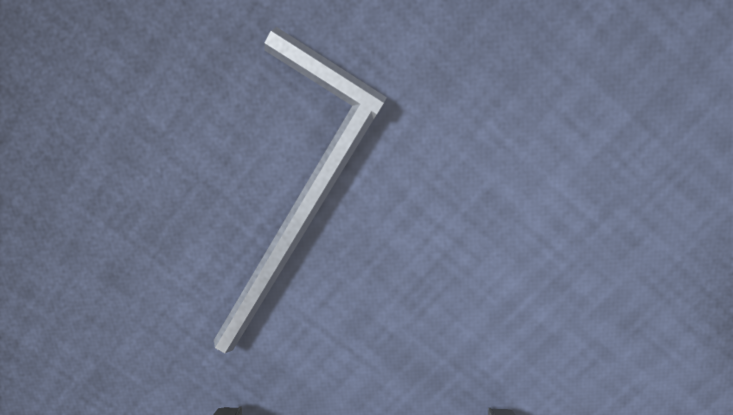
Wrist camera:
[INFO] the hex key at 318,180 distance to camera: 10.9 cm
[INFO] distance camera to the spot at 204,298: 12.4 cm
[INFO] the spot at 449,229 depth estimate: 11.7 cm
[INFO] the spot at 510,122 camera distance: 11.0 cm
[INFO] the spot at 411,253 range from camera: 11.9 cm
